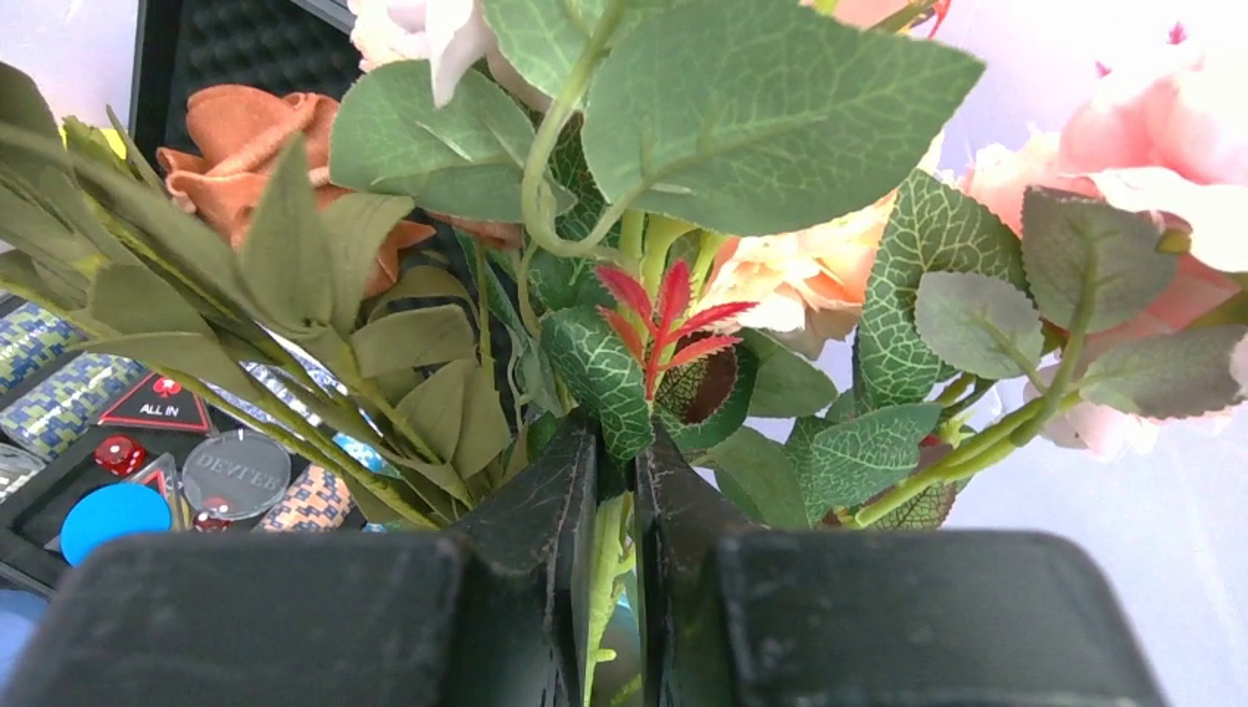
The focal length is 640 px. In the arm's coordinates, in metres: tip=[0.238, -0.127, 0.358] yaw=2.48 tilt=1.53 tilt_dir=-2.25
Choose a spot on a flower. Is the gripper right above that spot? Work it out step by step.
Flower: pixel (236, 158)
Going straight down, the gripper lands at: (614, 427)
Error right in the image: about -0.084 m
Error up in the image: about 0.022 m
Image right, in the arm's axes = (cos(yaw), sin(yaw)) = (cos(2.48), sin(2.48)) = (-0.789, 0.614)
Image up, in the arm's axes = (-sin(yaw), cos(yaw)) = (-0.614, -0.789)
Move = error right * image right + error up * image up = -0.084 * (-0.789, 0.614) + 0.022 * (-0.614, -0.789) = (0.053, -0.069) m
New position = tip + move = (0.238, -0.127) + (0.053, -0.069) = (0.291, -0.196) m
Distance to move = sqrt(0.053^2 + (-0.069)^2) = 0.087 m
Lined up (within 0.02 m)? 0.087 >= 0.02, so no
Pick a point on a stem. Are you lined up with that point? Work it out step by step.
Stem: pixel (534, 192)
Going straight down, the gripper lands at: (614, 427)
Error right in the image: about -0.031 m
Error up in the image: about 0.015 m
Image right, in the arm's axes = (cos(yaw), sin(yaw)) = (cos(2.48), sin(2.48)) = (-0.789, 0.614)
Image up, in the arm's axes = (-sin(yaw), cos(yaw)) = (-0.614, -0.789)
Move = error right * image right + error up * image up = -0.031 * (-0.789, 0.614) + 0.015 * (-0.614, -0.789) = (0.015, -0.031) m
New position = tip + move = (0.238, -0.127) + (0.015, -0.031) = (0.253, -0.158) m
Distance to move = sqrt(0.015^2 + (-0.031)^2) = 0.034 m
Lined up (within 0.02 m)? 0.034 >= 0.02, so no
